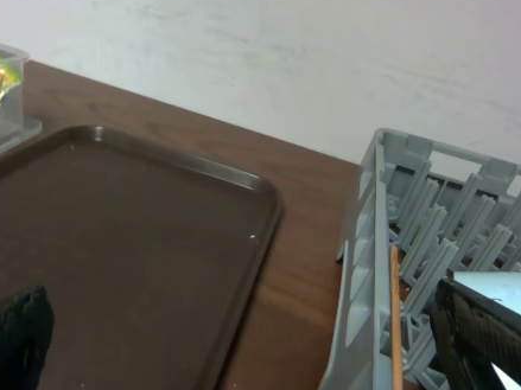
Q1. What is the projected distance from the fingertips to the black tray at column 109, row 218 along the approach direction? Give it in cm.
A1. 25.5 cm

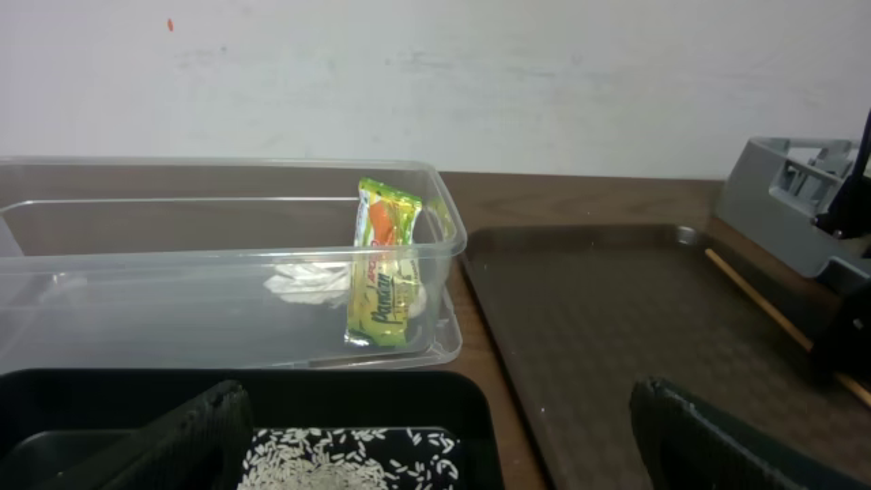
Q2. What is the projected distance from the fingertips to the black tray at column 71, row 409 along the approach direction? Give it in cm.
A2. 10.6 cm

